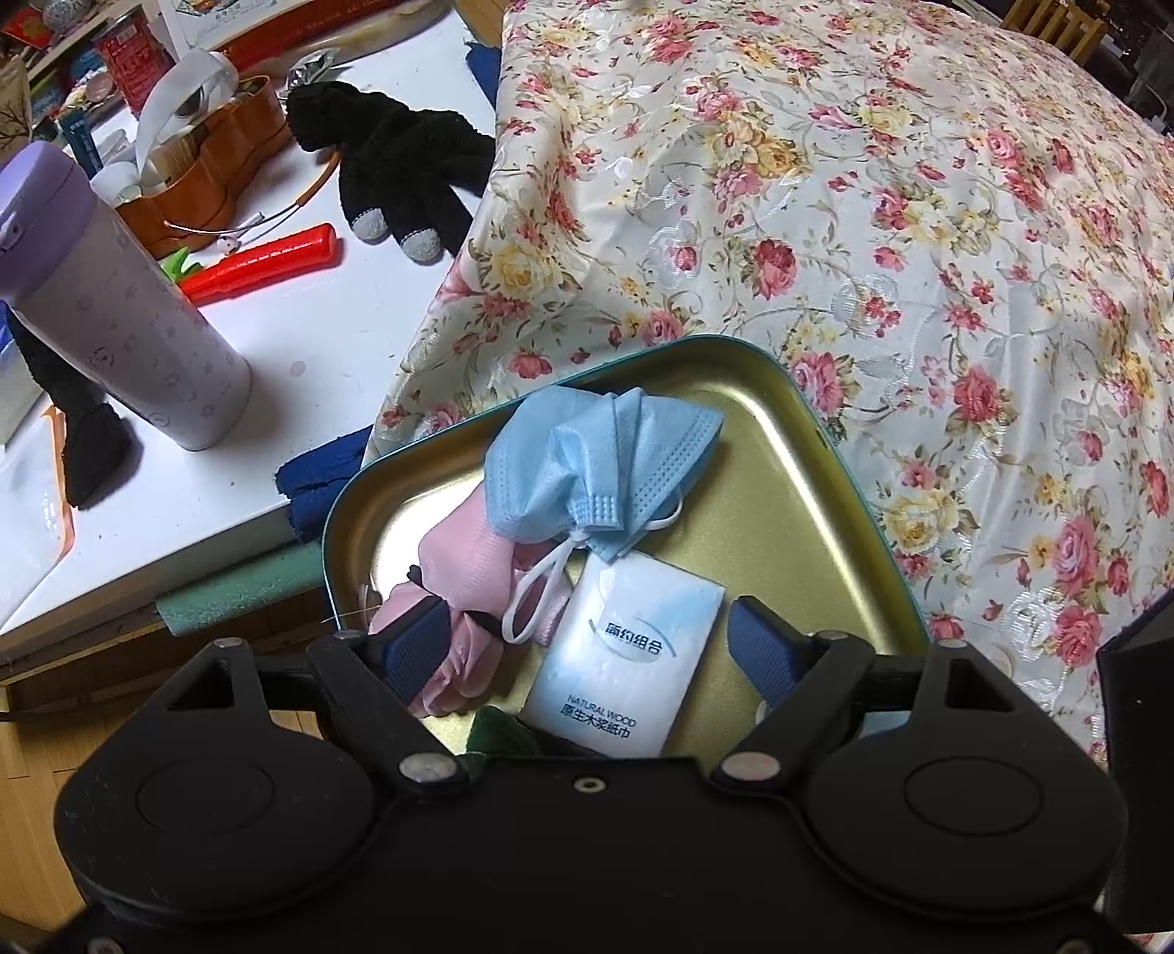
to get centred horizontally in the frame, the black glove located at column 397, row 169 needs to go right.
The vertical direction in the picture that takes the white tissue pack located at column 624, row 661 to the light blue face mask located at column 602, row 470 is up.
The black glove located at column 397, row 169 is placed, relative to the white tissue pack located at column 624, row 661, to the left in this shot.
